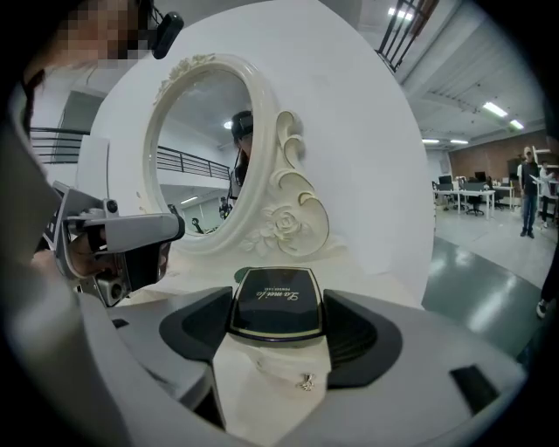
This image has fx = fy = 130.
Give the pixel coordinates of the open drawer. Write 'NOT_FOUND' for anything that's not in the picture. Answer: NOT_FOUND
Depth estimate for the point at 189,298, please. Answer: around 7.1 cm
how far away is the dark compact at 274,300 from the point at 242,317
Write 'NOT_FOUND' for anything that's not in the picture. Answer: around 2.9 cm
